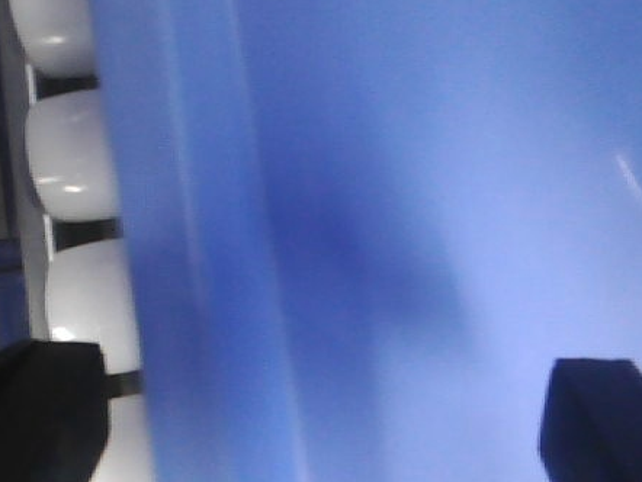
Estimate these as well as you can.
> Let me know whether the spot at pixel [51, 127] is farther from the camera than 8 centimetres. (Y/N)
Y
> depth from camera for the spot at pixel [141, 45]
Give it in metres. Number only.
0.12
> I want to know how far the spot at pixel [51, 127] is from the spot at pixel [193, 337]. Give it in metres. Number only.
0.08
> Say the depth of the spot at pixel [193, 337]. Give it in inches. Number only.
5
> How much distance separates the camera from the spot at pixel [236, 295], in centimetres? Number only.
15
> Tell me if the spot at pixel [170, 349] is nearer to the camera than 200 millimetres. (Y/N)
Y
